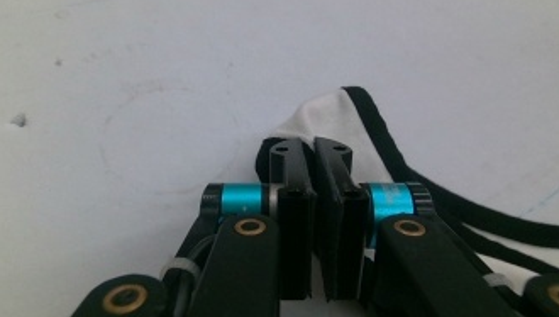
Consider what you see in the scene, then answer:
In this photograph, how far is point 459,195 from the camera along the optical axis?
0.139 metres

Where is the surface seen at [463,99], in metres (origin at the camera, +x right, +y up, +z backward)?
(0.085, 0.028, -0.172)

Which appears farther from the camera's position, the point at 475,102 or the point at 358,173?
the point at 475,102

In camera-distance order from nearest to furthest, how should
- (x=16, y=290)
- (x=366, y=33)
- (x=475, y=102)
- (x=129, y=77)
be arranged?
1. (x=16, y=290)
2. (x=129, y=77)
3. (x=475, y=102)
4. (x=366, y=33)

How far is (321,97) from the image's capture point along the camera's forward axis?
0.154 metres

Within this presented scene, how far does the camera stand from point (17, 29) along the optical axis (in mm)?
159

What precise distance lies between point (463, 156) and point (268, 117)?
81 mm

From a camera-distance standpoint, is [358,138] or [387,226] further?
[358,138]

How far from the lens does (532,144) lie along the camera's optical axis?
16.0 cm

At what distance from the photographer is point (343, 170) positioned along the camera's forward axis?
0.307 feet

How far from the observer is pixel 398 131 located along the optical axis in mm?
154

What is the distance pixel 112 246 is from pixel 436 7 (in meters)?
0.212

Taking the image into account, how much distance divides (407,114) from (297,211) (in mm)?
99

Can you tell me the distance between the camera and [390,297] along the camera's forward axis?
7.0cm

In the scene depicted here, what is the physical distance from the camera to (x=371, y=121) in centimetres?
15.2

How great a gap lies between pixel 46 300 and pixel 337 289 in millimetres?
79

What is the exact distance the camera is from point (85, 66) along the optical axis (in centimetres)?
15.2

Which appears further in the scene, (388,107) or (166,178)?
(388,107)

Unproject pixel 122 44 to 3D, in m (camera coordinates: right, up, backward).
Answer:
(-0.069, 0.050, -0.163)

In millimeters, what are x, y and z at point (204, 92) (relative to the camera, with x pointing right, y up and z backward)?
(-31, 27, -152)

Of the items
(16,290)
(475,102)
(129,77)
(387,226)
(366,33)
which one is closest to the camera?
(387,226)

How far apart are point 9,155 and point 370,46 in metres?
0.161

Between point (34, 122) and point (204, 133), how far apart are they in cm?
6.1
